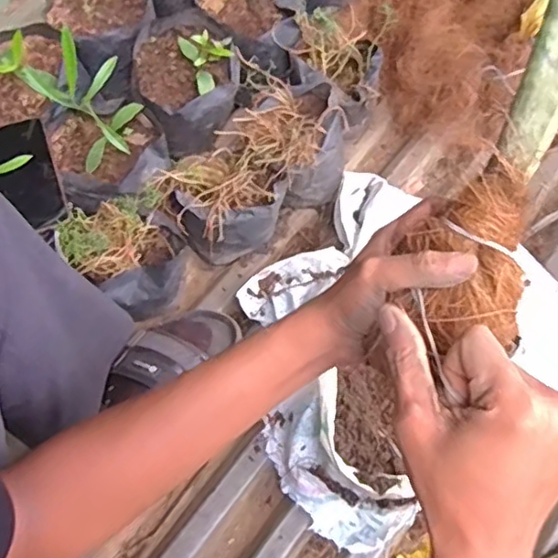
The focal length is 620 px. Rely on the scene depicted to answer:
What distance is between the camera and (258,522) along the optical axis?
0.742 meters

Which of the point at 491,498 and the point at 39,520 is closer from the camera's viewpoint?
the point at 491,498

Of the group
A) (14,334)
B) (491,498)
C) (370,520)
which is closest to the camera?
(491,498)

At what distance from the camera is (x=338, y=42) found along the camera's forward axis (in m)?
0.847

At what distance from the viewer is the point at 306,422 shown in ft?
2.404

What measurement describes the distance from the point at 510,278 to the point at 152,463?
0.263m

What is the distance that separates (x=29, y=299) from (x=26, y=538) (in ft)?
0.527

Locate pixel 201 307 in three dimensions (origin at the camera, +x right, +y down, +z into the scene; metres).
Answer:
(-0.101, 0.037, 0.809)

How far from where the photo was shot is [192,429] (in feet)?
1.409

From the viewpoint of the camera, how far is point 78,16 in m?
0.817

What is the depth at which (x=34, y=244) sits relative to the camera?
0.477m

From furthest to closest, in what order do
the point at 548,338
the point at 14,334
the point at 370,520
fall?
the point at 548,338 → the point at 370,520 → the point at 14,334

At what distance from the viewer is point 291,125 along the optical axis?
81.1 centimetres

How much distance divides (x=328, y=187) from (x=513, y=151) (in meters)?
0.461

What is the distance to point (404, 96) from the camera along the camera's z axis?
0.911 metres

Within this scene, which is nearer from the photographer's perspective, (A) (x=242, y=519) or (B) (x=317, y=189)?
(A) (x=242, y=519)

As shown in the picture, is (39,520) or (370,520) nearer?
(39,520)

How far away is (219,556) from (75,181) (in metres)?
0.474

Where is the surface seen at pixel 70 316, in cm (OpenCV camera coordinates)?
(-17.4, 3.2, 51.3)

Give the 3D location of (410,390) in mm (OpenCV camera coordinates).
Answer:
(68, 57, 329)

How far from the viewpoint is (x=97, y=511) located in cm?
41.7

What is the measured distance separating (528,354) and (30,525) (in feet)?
1.931

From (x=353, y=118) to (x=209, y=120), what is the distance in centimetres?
20.2
